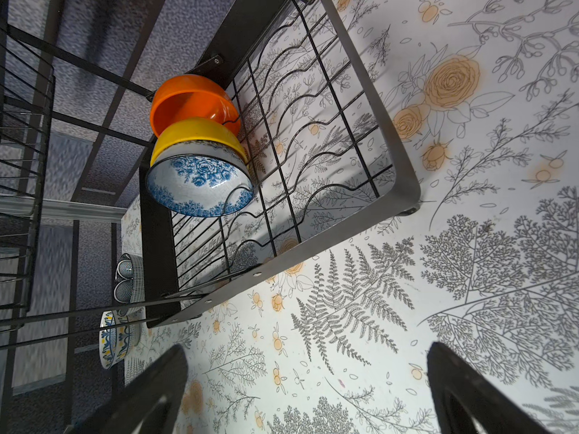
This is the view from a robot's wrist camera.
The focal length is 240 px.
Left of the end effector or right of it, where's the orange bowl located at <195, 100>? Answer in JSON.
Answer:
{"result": "left"}
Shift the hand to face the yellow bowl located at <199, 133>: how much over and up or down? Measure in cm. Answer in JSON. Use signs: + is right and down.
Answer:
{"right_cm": -11.8, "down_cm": -4.7}
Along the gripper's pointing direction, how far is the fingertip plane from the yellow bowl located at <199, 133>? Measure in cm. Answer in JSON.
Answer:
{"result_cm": 21.3}
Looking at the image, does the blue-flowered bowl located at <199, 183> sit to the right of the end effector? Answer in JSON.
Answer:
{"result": false}
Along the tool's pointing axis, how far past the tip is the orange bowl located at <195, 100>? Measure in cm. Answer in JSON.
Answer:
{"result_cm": 30.9}
